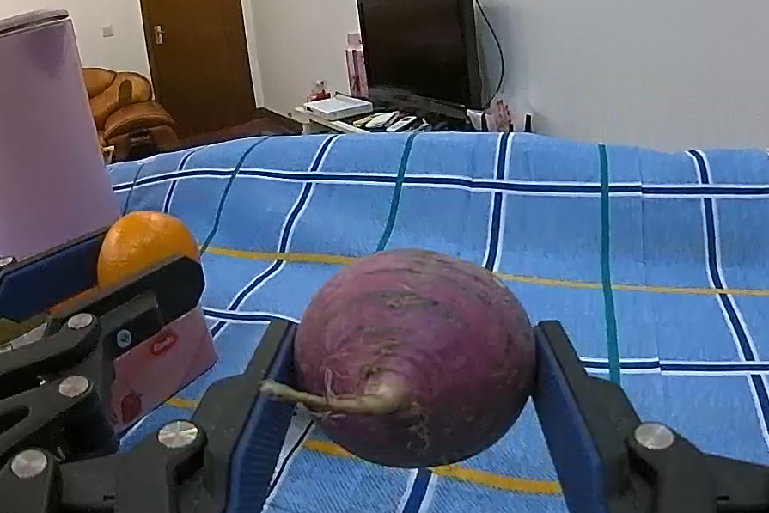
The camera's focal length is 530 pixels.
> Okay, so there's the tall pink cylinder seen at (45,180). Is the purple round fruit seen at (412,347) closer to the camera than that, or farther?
closer
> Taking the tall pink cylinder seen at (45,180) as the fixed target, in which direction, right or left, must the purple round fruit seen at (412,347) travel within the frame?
left
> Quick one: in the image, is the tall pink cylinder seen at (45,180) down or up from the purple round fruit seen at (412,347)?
up
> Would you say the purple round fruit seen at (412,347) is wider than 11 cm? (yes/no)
no
